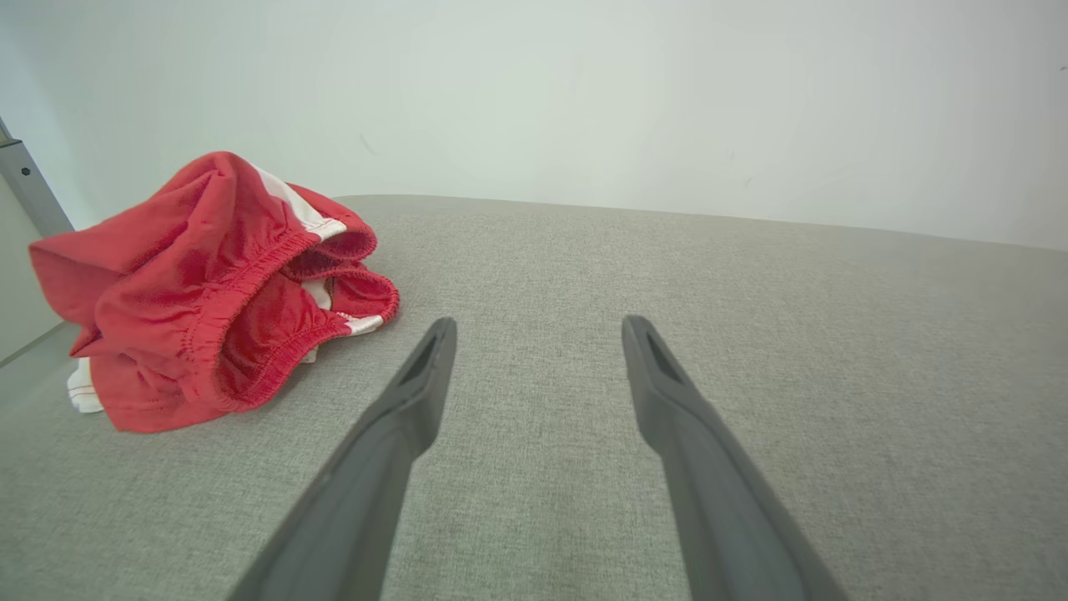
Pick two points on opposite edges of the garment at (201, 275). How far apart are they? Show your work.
True span ≈ 11.3 cm
Edges: (158, 191), (266, 401)
Apparent span = sqrt((266 - 158)^2 + (401 - 191)^2) = 236 px
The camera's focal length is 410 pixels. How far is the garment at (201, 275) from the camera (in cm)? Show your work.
Depth = focal length * true span / apparent span = 410 * 11.3 / 236 = 19.6 cm
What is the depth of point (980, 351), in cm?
25.4
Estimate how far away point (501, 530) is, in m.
0.17
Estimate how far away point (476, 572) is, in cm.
16.3
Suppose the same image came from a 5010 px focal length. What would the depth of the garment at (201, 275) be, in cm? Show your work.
Depth = focal length * true span / apparent span = 5010 * 11.3 / 236 = 239.9 cm
